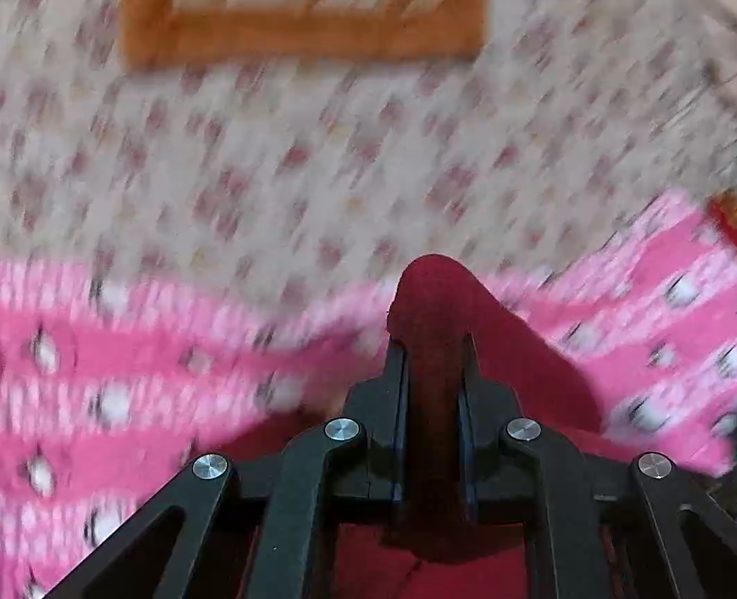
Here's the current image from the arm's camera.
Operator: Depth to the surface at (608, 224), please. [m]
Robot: The range from the camera to the surface at (608, 224) is 0.554 m.
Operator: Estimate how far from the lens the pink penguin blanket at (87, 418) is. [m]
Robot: The pink penguin blanket at (87, 418) has a depth from the camera of 0.372 m.
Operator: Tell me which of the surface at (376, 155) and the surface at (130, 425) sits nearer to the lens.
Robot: Of the two, the surface at (376, 155) and the surface at (130, 425), the one nearest the camera is the surface at (130, 425).
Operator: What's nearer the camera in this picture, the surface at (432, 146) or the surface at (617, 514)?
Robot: Between the surface at (432, 146) and the surface at (617, 514), the one that comes first in depth is the surface at (617, 514).
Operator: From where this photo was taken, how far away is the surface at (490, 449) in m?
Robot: The surface at (490, 449) has a depth from the camera of 0.076 m.
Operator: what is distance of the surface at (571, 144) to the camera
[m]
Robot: The distance from the camera to the surface at (571, 144) is 0.512 m.
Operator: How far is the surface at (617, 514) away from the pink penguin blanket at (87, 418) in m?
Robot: The surface at (617, 514) and the pink penguin blanket at (87, 418) sit about 0.474 m from each other.
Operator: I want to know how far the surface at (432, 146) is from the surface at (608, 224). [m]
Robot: A straight line from the surface at (432, 146) to the surface at (608, 224) would be 0.306 m long.
